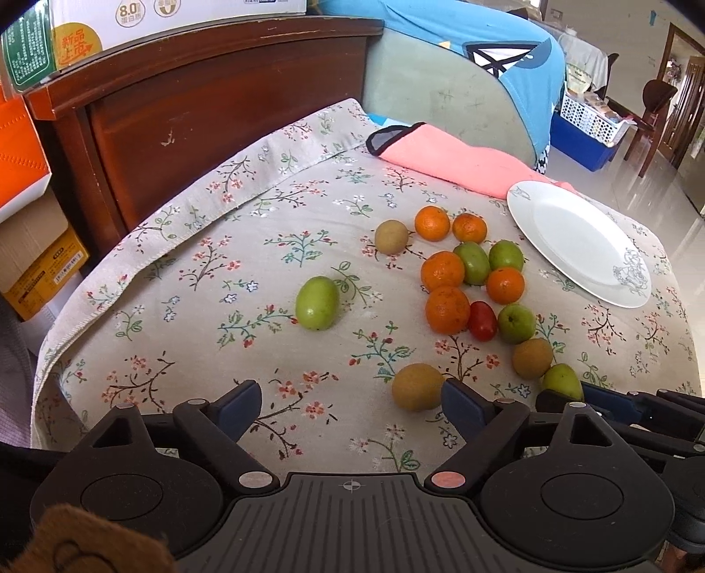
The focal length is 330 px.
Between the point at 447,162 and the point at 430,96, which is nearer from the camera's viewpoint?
the point at 447,162

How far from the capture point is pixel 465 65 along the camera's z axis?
1.263 feet

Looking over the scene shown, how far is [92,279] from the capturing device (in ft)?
0.662

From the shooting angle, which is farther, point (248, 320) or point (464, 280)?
point (464, 280)

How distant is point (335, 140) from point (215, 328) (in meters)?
0.295

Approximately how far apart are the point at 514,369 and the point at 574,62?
232.3 centimetres

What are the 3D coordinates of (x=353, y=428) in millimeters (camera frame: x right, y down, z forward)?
(0, 69, 175)

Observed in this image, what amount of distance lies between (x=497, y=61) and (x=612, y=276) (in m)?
0.346

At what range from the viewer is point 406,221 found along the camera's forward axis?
29.5 cm

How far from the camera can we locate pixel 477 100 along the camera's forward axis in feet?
1.368

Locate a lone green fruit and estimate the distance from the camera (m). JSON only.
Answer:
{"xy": [317, 303], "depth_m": 0.201}

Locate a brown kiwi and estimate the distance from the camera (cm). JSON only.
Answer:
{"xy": [417, 385], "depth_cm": 17.1}

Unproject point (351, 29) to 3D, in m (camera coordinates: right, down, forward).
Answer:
(-0.002, -0.382, 0.338)

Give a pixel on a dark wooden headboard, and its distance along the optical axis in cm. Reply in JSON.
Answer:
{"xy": [198, 115], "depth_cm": 24.8}

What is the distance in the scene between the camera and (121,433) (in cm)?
7.3

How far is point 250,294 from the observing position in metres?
0.229

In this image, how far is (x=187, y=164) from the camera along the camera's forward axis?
0.269 metres

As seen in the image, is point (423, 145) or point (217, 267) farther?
point (423, 145)

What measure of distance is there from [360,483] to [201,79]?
1.067 ft

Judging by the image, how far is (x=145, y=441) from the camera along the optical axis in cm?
6.7
